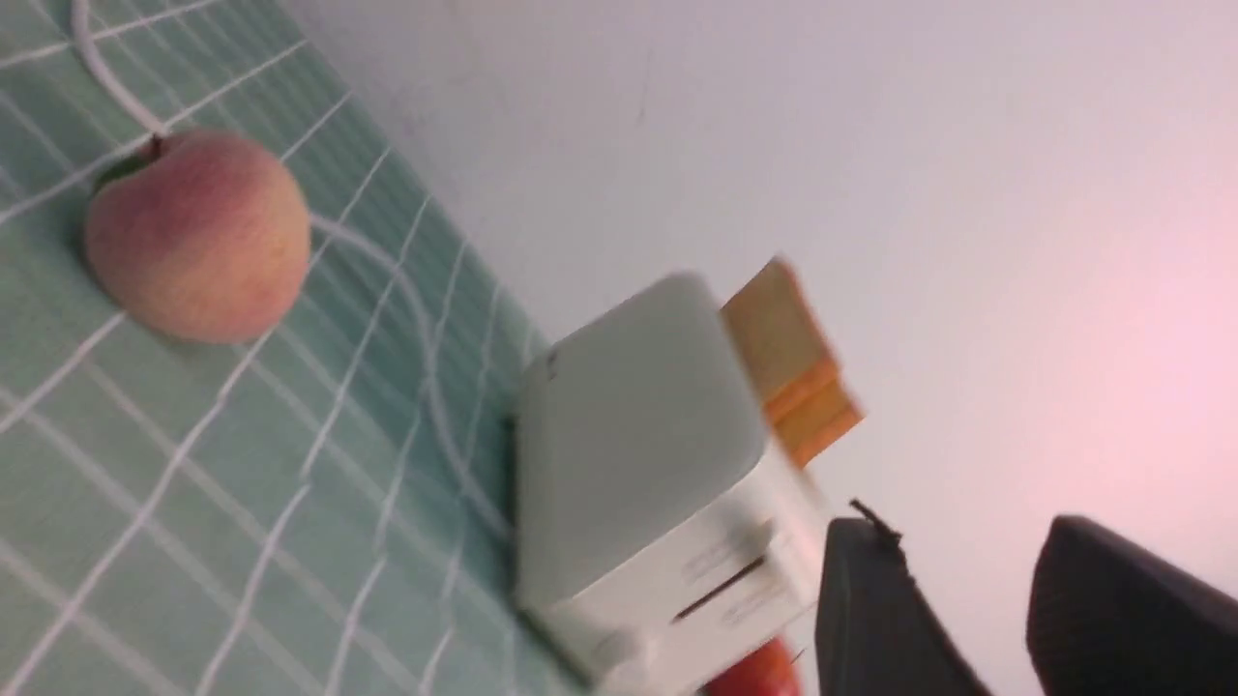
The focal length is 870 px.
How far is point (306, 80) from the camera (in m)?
0.637
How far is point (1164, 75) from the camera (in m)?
0.699
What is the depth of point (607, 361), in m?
0.576
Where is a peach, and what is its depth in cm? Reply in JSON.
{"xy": [199, 237], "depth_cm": 30.1}
